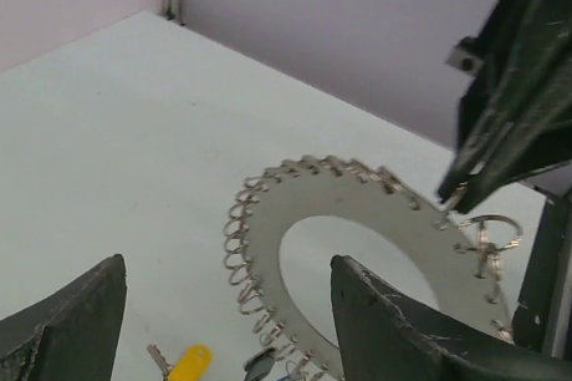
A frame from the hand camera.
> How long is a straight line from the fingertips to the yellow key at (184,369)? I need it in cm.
28.6 centimeters
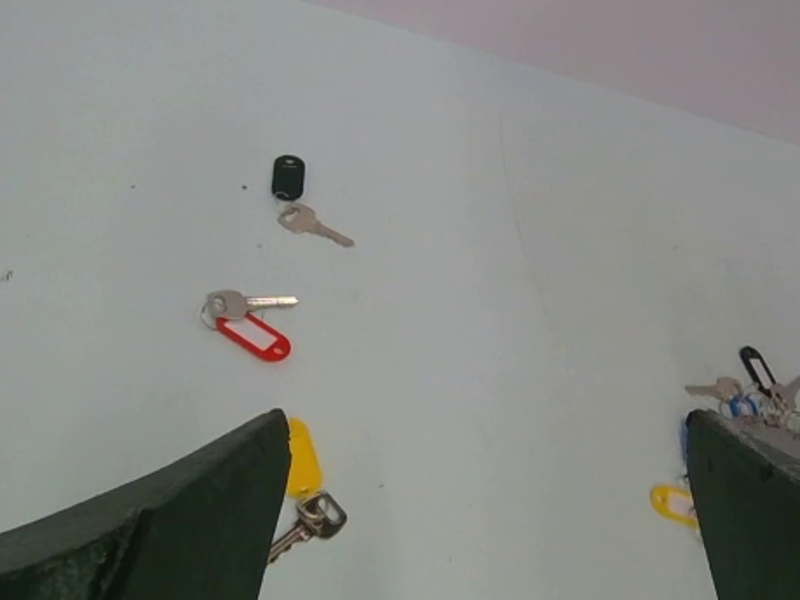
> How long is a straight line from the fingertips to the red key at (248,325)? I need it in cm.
30.7 centimeters
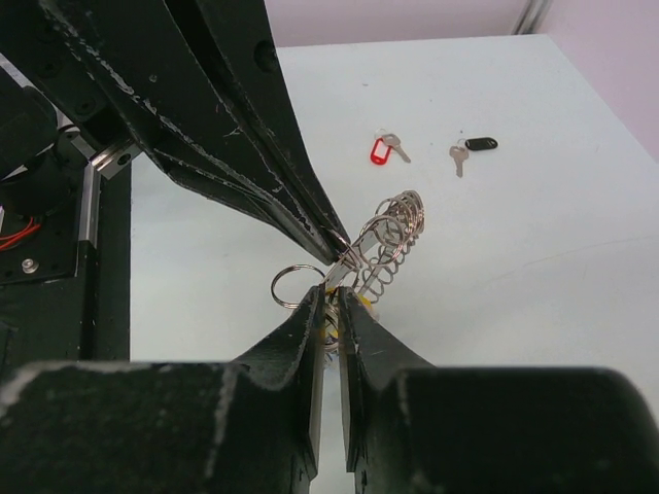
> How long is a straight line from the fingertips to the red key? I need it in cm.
40.6 centimeters
